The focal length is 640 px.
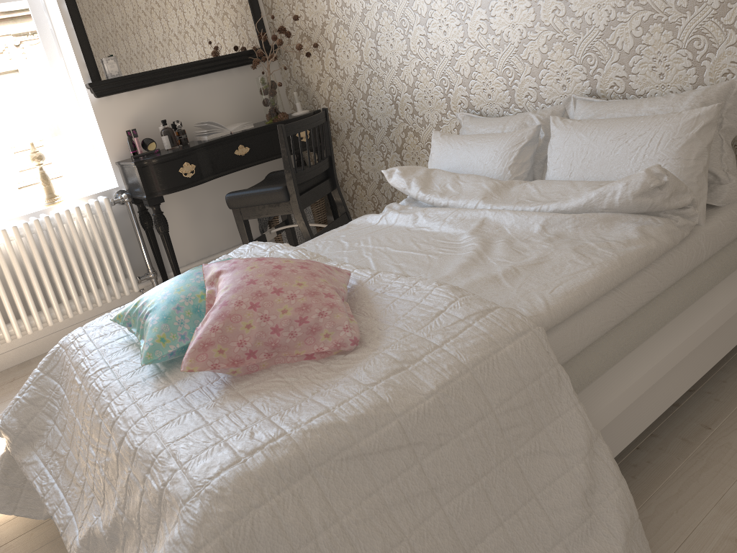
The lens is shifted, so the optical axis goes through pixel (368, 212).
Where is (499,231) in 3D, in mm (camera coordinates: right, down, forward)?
(375, 54, 1813)

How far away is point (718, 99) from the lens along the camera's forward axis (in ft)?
5.95

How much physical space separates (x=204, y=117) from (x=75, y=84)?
0.68 meters

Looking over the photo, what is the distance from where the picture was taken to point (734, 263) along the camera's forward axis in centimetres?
172

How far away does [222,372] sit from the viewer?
1270 mm

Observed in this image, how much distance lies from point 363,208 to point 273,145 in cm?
62

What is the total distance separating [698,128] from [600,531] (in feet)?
3.56

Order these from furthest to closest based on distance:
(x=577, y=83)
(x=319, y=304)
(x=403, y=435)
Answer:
(x=577, y=83)
(x=319, y=304)
(x=403, y=435)

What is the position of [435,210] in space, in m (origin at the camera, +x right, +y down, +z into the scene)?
(0.22, -0.01, 2.08)

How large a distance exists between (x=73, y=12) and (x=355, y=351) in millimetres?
2746

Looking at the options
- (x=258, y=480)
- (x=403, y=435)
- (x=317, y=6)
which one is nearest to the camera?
(x=258, y=480)

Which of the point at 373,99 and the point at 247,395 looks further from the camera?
the point at 373,99

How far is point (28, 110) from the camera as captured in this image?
10.0 ft

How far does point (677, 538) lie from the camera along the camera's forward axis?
50.2 inches

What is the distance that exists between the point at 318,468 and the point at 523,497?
37 centimetres

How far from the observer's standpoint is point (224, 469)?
969 millimetres

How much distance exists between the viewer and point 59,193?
136 inches

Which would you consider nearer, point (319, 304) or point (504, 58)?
point (319, 304)

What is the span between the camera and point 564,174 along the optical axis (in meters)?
1.98

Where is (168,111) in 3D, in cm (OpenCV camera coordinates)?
(-111, -56, 352)

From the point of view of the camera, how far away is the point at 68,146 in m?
3.46

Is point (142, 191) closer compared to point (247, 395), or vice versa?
point (247, 395)

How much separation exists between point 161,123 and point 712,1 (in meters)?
2.71
